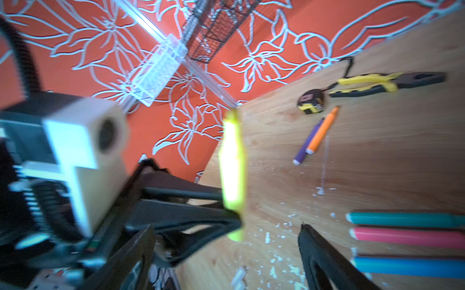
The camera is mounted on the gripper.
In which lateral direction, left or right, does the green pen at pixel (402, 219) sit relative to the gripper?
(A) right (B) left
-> (A) right
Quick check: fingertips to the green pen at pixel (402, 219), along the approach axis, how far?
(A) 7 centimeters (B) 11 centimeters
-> (A) 7 centimeters
